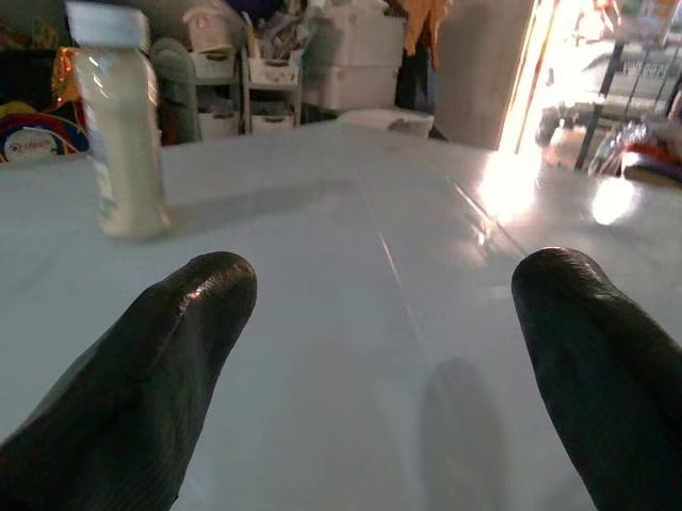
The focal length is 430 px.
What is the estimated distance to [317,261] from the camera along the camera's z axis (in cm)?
28.4

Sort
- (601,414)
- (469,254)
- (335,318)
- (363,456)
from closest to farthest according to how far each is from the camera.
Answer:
1. (601,414)
2. (363,456)
3. (335,318)
4. (469,254)

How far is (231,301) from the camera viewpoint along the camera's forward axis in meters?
0.091

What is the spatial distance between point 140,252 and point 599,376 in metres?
0.267

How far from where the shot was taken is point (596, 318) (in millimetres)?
73

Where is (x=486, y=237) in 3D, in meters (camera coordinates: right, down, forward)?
(0.121, -0.010, 0.360)

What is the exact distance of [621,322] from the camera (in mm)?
70

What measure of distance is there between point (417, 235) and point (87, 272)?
23.0cm

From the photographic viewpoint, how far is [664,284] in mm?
317

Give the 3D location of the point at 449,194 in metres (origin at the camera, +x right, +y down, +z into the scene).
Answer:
(0.116, -0.060, 0.465)

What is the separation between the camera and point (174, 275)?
0.092 m

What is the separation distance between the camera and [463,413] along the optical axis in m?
0.171

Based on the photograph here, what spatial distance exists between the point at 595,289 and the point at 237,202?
1.069ft

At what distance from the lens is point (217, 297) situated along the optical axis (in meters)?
0.085

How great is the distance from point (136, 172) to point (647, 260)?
0.396 meters

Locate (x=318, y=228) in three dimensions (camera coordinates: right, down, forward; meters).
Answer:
(-0.018, -0.017, 0.337)

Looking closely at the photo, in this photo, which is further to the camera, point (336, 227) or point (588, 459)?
point (336, 227)

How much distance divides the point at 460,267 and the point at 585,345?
0.758ft

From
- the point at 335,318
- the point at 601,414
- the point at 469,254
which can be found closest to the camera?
the point at 601,414

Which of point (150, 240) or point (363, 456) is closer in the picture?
point (363, 456)

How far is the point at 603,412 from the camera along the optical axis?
0.223 feet

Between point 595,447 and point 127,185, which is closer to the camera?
point 595,447

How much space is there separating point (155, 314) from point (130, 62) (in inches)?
9.36
